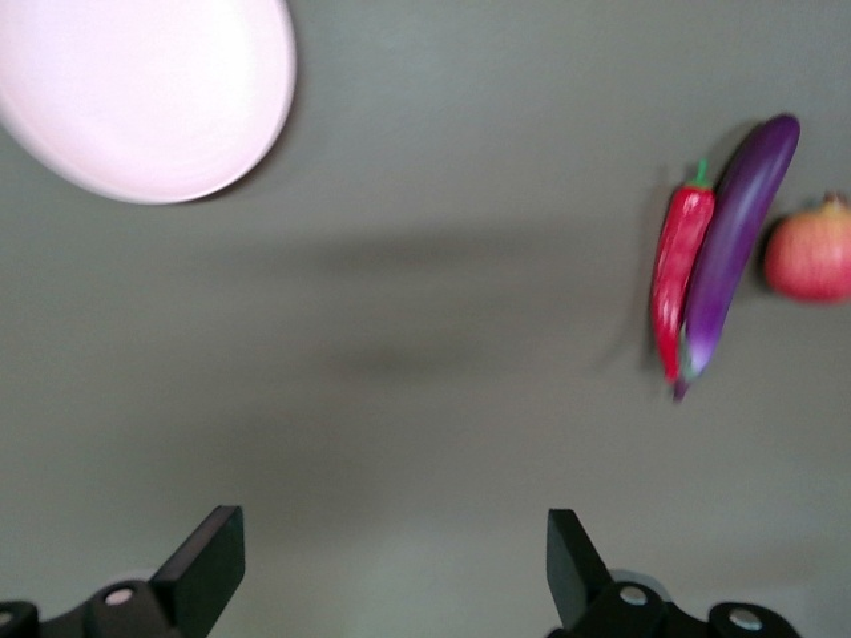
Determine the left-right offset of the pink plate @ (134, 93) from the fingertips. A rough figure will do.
0.20m to the left.
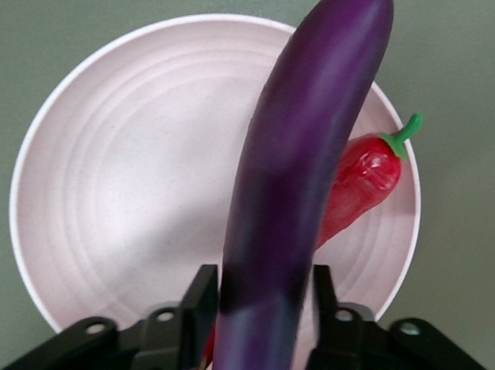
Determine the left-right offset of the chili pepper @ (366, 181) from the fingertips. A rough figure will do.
0.05m to the right.
